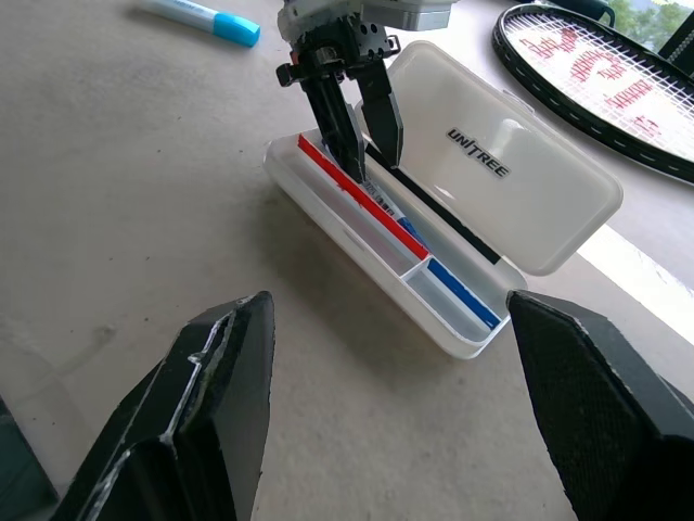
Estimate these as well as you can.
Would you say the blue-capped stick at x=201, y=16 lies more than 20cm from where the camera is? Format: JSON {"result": true}
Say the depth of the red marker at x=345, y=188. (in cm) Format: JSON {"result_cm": 29.3}
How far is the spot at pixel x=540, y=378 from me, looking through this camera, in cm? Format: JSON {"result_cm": 8.6}
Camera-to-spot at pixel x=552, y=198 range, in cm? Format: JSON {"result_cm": 27.0}
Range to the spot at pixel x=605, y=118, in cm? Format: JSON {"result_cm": 46.0}
